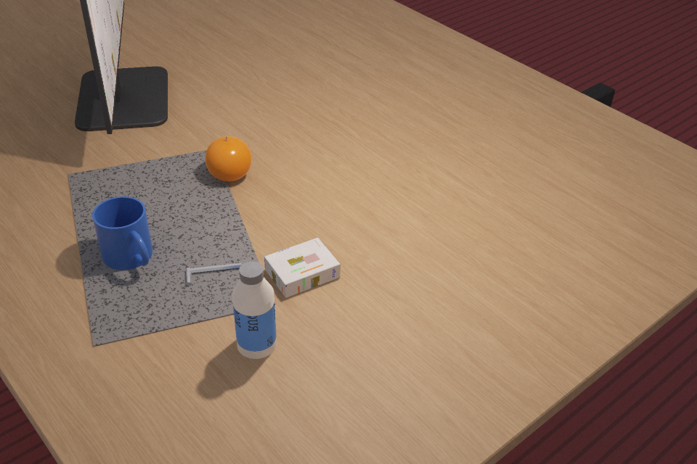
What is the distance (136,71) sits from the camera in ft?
5.37

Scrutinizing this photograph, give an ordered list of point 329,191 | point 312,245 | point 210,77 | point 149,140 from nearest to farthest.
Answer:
point 312,245
point 329,191
point 149,140
point 210,77

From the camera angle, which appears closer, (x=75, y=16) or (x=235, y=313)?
(x=235, y=313)

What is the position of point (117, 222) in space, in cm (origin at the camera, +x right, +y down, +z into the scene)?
(-35.4, -1.5, 122.3)

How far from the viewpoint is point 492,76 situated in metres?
1.67

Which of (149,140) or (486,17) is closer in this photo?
(149,140)

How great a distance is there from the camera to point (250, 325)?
40.52 inches

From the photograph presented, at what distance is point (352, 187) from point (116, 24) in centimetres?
57.6

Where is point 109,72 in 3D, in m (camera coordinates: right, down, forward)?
(-0.407, -0.271, 1.359)

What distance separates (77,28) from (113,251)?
32.99 inches

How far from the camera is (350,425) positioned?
0.99 m

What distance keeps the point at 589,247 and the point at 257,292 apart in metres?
0.56

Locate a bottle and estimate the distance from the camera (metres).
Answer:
(254,312), 1.014 metres

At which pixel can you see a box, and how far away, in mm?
[302,267], 1170 mm

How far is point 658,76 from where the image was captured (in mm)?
3257

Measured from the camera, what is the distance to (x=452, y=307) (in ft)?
3.78

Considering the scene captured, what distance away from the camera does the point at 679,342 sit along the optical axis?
2.14m

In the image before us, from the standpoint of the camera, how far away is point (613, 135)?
1.51m

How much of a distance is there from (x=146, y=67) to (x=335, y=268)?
73.4cm
